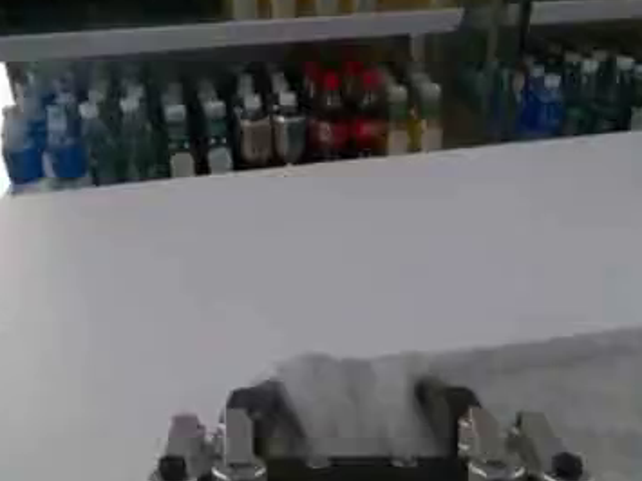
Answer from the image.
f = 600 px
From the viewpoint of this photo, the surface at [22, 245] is 32.5cm away.
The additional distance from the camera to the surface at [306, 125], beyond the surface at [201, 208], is 82.5cm.
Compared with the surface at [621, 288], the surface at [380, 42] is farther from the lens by 103.8cm.
